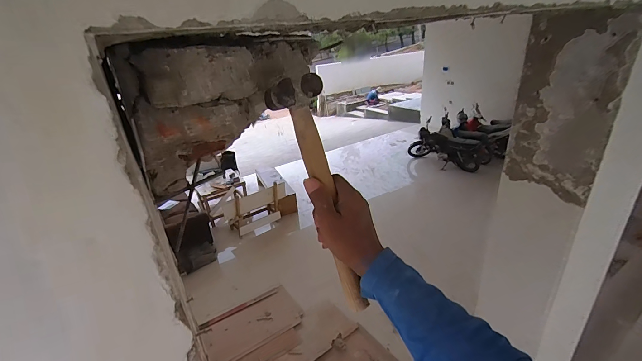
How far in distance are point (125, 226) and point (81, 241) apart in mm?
36

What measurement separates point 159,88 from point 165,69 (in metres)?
0.022

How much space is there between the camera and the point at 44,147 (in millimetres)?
249

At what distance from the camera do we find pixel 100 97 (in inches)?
10.17

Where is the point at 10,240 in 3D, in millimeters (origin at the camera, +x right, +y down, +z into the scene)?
(-257, 50, 259)

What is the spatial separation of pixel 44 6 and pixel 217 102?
17.7 centimetres

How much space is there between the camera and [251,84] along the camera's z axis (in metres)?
0.374

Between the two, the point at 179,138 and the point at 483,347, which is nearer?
the point at 483,347

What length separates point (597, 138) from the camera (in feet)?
3.468

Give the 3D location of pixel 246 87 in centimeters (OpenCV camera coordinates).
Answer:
(-9.0, -11.2, 37.5)

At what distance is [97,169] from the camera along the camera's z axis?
0.273 metres

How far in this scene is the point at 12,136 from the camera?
23.7 centimetres

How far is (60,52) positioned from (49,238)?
156 millimetres

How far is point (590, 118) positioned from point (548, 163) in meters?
0.196

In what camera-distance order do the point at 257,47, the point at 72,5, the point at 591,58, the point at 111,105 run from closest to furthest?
the point at 72,5
the point at 111,105
the point at 257,47
the point at 591,58

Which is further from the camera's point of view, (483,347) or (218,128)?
(218,128)

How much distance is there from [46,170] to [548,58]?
1.417 m

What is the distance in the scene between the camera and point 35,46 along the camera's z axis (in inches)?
8.99

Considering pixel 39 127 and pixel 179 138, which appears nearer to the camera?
pixel 39 127

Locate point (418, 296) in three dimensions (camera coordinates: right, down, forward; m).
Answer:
(0.105, 0.126, 0.339)

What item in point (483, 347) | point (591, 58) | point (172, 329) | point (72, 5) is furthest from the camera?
point (591, 58)

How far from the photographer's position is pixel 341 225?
364 mm

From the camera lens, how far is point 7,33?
219 mm
